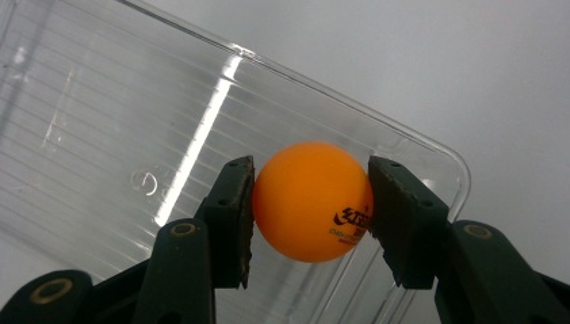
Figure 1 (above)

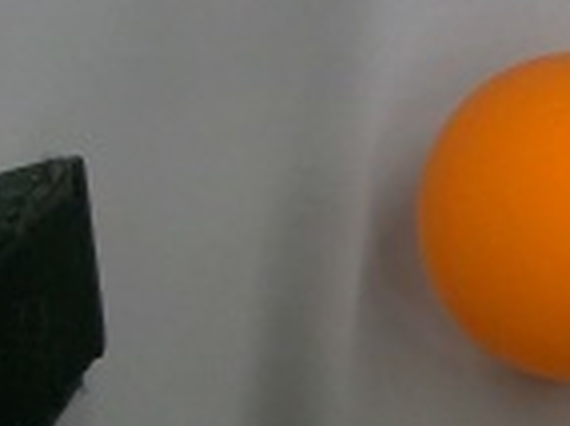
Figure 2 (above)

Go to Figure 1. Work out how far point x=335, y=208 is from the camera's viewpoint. 3.1 inches
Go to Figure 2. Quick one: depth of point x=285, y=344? 5.1 inches
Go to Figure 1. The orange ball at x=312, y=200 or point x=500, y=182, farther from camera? point x=500, y=182
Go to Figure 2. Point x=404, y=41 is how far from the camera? 5.4 inches
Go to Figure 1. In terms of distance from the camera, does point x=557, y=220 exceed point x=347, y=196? yes
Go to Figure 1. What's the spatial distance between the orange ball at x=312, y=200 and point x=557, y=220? 6.4 inches
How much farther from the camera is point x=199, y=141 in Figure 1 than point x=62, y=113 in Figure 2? 1.1 inches
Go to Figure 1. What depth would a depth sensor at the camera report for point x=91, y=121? 7.1 inches
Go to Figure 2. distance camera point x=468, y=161 3.8 inches
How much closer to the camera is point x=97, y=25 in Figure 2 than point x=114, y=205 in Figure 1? 1.4 inches
